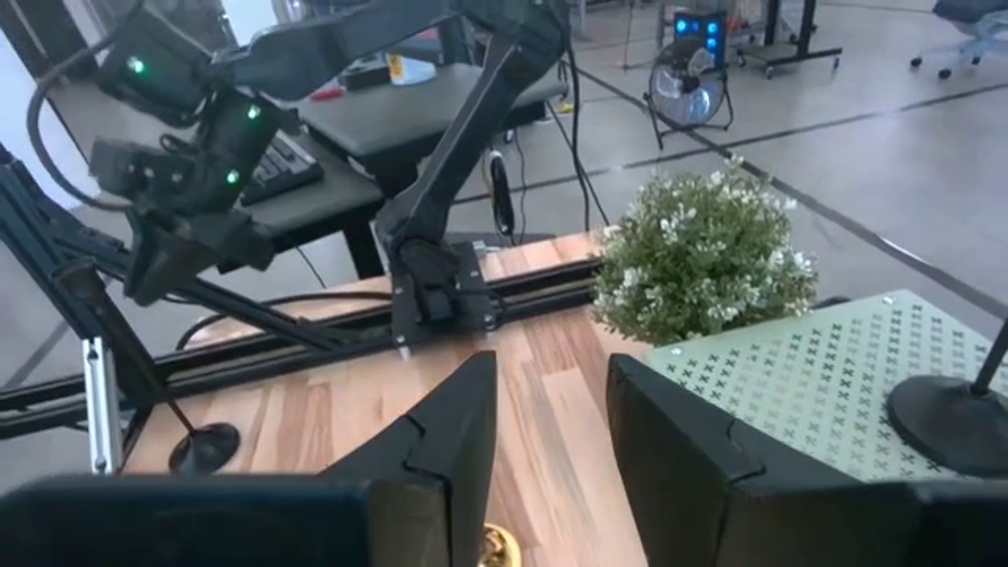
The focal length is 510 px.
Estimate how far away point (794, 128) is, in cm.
311.6
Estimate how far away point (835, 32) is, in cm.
474.7
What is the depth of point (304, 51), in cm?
44.3
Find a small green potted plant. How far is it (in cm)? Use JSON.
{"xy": [704, 274], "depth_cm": 39.5}
